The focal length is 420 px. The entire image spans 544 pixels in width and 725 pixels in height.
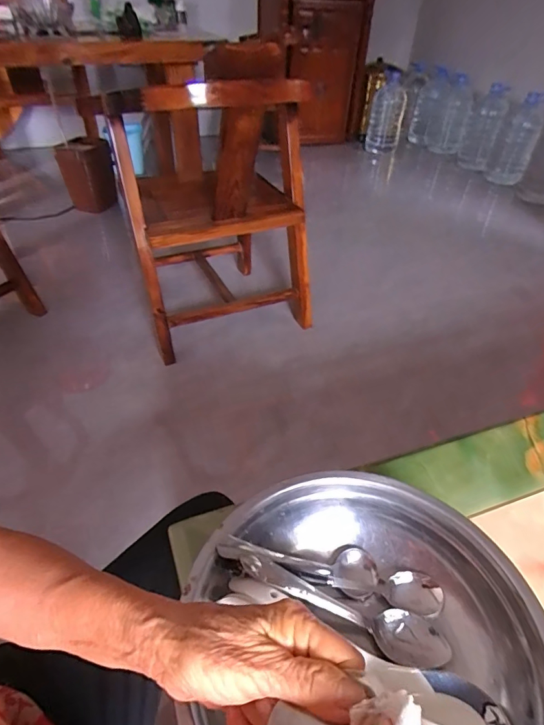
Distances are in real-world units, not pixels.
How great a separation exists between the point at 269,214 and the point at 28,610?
3.841 ft

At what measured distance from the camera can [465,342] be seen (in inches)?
56.92

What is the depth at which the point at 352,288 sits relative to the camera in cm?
166.2

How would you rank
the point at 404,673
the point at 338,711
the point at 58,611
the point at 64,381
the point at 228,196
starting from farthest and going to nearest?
the point at 64,381, the point at 228,196, the point at 404,673, the point at 58,611, the point at 338,711

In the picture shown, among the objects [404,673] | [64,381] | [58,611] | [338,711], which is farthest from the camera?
[64,381]

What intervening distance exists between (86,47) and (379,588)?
1987 mm

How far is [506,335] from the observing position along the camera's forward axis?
1516 millimetres

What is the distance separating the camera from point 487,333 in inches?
59.35

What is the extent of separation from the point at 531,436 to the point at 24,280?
59.78 inches

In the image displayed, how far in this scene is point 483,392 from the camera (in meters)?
1.282

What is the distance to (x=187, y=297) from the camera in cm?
168.9

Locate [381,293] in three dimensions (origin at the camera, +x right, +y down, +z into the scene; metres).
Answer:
(0.425, -0.266, 1.671)

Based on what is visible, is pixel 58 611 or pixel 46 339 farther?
pixel 46 339

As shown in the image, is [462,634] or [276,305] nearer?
[462,634]

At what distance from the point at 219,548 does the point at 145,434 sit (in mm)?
904

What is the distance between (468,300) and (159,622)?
1.735 meters

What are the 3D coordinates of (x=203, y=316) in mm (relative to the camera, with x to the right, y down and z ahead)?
(-214, -143, 1331)

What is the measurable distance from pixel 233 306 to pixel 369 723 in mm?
1265

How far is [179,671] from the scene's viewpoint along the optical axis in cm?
20.9

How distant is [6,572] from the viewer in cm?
27.8

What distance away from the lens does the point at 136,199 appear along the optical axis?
1.407 metres

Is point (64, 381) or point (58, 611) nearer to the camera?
point (58, 611)

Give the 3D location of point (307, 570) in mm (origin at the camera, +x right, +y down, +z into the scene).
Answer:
(31, 181, 361)
